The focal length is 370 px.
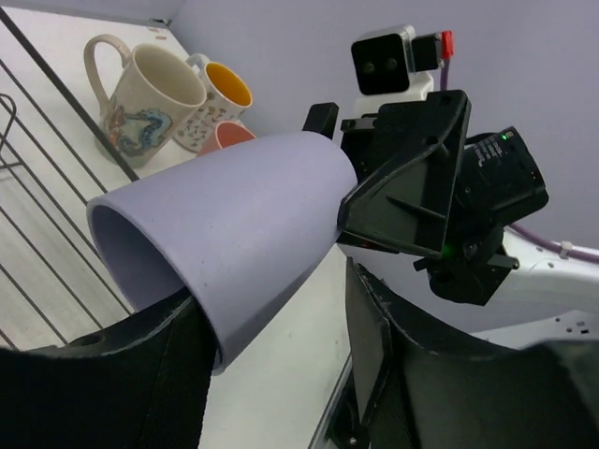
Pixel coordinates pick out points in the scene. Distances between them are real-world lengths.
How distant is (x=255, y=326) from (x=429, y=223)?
124mm

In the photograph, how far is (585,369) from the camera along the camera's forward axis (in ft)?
0.102

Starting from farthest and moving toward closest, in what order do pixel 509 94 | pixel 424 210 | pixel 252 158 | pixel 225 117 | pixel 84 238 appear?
pixel 509 94 → pixel 225 117 → pixel 84 238 → pixel 424 210 → pixel 252 158

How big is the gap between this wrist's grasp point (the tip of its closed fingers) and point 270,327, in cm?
39.2

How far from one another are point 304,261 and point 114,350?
0.268 ft

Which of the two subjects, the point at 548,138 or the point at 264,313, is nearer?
the point at 264,313

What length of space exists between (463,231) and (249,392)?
0.311m

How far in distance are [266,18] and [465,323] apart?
0.760 meters

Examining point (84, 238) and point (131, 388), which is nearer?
point (131, 388)

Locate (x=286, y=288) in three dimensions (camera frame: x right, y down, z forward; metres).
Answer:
(-0.007, 0.023, 0.138)

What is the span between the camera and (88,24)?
1.897 feet

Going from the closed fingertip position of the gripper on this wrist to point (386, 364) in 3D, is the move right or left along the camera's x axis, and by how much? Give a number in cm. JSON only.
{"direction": "right", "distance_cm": 2.4}

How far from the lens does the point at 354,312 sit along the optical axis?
0.117 metres

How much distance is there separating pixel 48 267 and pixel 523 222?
2.429 feet

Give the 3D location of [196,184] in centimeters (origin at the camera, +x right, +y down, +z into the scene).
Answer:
(-3.7, -1.5, 12.4)

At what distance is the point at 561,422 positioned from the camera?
0.029m

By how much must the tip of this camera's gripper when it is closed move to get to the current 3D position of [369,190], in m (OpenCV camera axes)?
(0.038, -0.042, 0.023)

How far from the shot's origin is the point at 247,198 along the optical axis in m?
0.128

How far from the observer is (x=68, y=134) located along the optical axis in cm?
44.8

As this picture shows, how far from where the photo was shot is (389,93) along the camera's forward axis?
273mm

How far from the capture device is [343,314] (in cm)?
66.2

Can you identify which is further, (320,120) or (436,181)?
(320,120)

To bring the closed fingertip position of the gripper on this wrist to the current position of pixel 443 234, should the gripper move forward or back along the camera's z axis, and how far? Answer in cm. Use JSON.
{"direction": "forward", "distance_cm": 5.9}

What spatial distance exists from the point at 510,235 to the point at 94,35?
2.171ft

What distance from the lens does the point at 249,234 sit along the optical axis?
0.122m

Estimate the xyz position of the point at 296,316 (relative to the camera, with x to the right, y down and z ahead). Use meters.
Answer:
(-0.014, 0.140, 0.571)

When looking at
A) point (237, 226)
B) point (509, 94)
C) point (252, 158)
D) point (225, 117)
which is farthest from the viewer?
point (509, 94)
